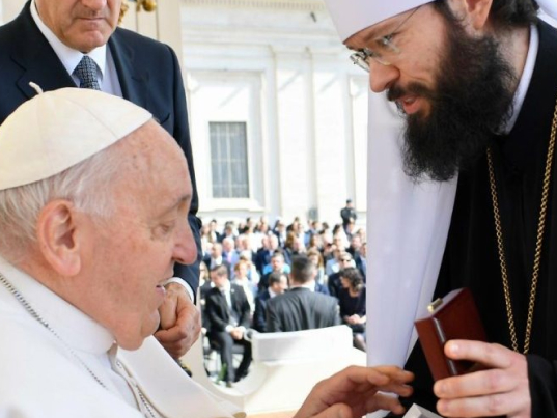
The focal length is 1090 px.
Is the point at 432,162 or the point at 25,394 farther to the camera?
the point at 432,162

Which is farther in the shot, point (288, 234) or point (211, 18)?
point (211, 18)

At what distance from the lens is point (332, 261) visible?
16.8 metres

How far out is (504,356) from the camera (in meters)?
1.62

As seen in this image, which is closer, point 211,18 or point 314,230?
point 314,230

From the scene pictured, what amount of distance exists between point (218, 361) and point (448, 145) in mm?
9962

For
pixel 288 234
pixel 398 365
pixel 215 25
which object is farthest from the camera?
pixel 215 25

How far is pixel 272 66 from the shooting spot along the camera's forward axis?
2844 cm

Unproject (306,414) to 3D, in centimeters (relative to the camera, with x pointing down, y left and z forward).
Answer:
(40, -5, 212)

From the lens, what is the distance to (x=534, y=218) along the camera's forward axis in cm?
206

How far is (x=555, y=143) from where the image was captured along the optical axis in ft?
6.69

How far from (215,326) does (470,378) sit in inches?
392

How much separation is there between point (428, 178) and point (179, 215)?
623 millimetres

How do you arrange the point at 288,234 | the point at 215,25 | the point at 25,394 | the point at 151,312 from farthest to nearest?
1. the point at 215,25
2. the point at 288,234
3. the point at 151,312
4. the point at 25,394

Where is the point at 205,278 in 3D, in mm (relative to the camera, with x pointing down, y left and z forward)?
(931, 967, 14732)

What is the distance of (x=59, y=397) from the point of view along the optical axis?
154cm

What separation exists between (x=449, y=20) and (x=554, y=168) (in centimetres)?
35

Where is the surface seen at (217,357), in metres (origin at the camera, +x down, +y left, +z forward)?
(1.59, 0.65, 11.80)

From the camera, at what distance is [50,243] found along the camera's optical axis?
1.66m

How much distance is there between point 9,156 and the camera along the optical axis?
170 cm

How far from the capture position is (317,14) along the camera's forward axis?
2892 cm

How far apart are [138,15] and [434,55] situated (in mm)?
3370

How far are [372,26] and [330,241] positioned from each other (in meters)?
17.5
